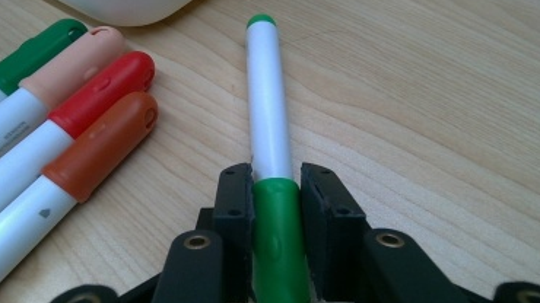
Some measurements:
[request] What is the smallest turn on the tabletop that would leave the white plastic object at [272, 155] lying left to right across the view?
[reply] Around 86 deg
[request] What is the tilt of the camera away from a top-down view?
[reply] Around 32 deg
